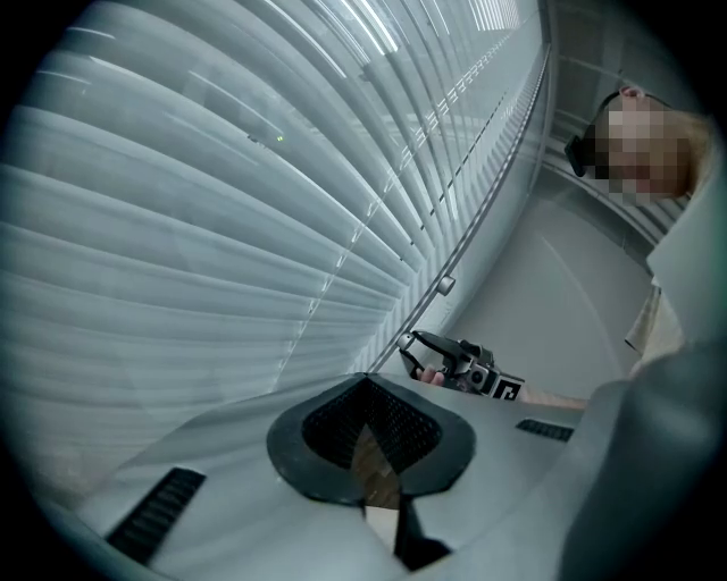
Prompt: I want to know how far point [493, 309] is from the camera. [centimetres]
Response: 115.5 cm

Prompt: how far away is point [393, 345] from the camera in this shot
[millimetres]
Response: 288 mm

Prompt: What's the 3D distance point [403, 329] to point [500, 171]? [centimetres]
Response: 34.9 cm

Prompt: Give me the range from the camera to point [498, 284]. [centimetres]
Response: 114.1 cm

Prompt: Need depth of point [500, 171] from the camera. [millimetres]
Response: 232 mm

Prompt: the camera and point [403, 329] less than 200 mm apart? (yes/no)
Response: no

